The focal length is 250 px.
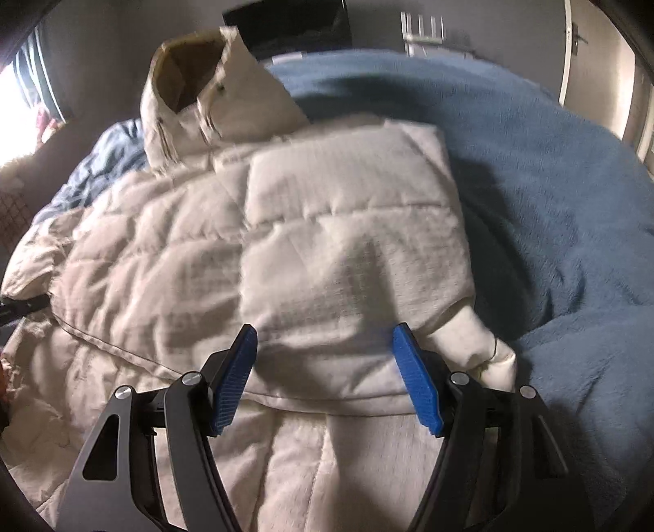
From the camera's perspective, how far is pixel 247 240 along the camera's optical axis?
15.3 cm

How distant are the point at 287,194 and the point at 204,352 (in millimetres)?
112

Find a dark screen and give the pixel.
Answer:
[285, 24]

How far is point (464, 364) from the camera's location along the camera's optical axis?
0.095m

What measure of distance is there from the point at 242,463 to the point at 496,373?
122 mm

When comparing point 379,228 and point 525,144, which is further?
point 525,144

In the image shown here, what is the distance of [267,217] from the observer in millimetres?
158

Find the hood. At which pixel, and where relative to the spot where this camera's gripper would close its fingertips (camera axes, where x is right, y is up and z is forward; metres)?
[191, 85], offset (-0.226, 0.337, 0.166)

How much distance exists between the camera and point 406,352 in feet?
0.311

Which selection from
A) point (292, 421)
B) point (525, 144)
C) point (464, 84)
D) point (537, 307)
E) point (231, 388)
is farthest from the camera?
point (464, 84)

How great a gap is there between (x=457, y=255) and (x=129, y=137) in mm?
793

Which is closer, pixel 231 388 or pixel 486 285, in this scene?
pixel 231 388

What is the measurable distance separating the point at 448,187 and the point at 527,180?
0.134m

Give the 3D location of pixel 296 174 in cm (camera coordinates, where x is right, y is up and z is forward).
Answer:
(-2.2, 6.6, 17.2)

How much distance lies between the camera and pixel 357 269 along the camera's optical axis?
0.412 feet

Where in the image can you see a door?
[604,61]

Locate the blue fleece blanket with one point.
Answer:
(551, 204)

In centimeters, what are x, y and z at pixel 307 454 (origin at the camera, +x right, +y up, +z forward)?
(-0.9, -8.0, 8.6)

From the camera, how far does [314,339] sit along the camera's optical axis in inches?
4.45

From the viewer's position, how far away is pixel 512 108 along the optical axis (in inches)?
8.13

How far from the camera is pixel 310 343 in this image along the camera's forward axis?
11.2 centimetres
